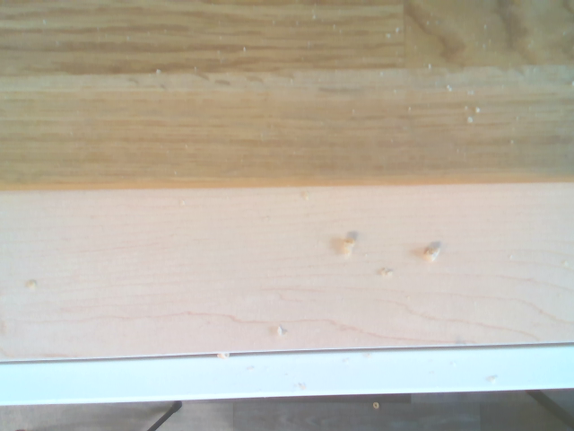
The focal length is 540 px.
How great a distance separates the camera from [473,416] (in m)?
0.681
